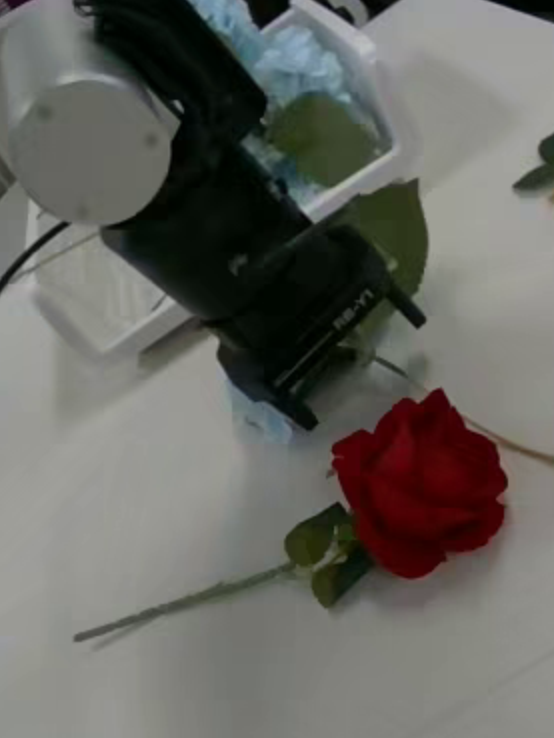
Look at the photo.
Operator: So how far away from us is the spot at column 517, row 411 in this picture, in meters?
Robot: roughly 0.468 meters
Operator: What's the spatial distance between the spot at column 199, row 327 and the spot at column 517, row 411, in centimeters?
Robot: roughly 36.6 centimeters
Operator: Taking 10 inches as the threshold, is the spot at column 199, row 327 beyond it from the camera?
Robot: yes
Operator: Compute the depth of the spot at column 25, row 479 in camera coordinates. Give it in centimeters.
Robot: roughly 74.1 centimeters
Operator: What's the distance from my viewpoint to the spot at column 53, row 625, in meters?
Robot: roughly 0.568 meters
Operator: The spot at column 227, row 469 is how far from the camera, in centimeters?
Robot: roughly 58.4 centimeters
